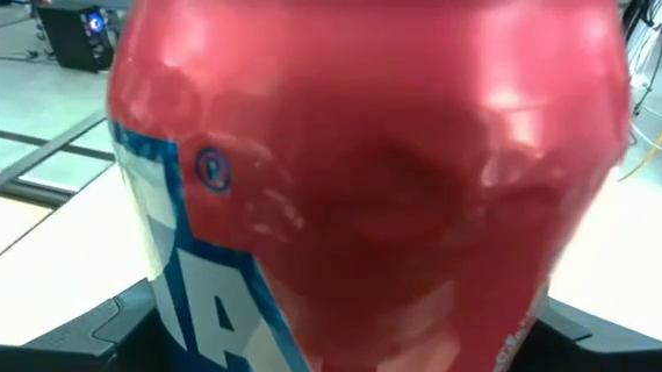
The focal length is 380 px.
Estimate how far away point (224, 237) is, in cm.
5.3
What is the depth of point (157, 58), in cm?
5.3
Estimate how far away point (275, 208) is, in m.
0.050
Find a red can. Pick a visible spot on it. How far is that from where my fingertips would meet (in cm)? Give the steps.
Where the fingertips would meet: at (328, 271), depth ~ 10.9 cm
Red can: at (372, 144), depth ~ 4.7 cm
Ahead = object depth - fingertip depth = 4.7 - 10.9 = -6.2 cm
Right of the fingertips ~ -0.1 cm
Down from the fingertips ~ -2.6 cm
Straight-line distance = sqrt(ahead**2 + right**2 + down**2) = sqrt((-6.2)**2 + (-0.1)**2 + (-2.6)**2) = 6.7 cm
